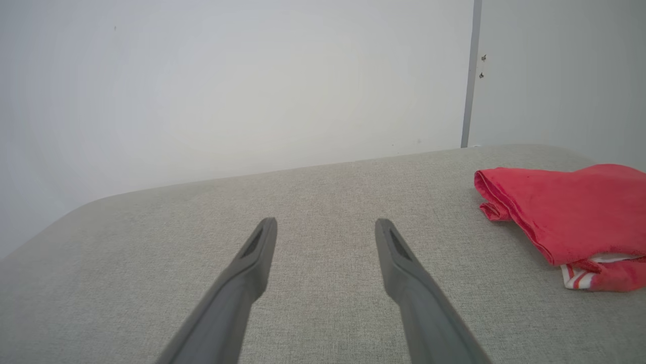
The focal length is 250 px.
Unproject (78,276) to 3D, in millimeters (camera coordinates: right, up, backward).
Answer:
(-339, -129, -330)

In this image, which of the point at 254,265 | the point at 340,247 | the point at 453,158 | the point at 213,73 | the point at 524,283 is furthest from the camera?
the point at 213,73

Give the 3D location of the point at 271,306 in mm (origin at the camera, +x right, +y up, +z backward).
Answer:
(-48, -118, -237)

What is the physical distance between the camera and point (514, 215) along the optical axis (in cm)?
24.4

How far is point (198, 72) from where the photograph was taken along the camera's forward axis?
59.4 centimetres

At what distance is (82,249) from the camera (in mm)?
388

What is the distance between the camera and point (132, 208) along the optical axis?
49.6 cm

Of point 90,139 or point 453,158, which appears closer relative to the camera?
point 453,158

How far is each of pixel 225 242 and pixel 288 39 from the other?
0.459 meters

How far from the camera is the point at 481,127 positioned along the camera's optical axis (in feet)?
2.099

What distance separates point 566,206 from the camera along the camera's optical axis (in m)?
0.232

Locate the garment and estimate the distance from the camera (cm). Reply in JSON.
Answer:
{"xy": [570, 213], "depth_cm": 22.4}

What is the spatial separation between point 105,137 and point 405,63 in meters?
0.836

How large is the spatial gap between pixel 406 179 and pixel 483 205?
0.372 ft

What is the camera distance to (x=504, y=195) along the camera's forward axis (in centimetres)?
25.7

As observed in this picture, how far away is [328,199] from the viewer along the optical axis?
0.365 m

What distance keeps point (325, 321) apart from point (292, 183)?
255 mm

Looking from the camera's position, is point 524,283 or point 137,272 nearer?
point 524,283
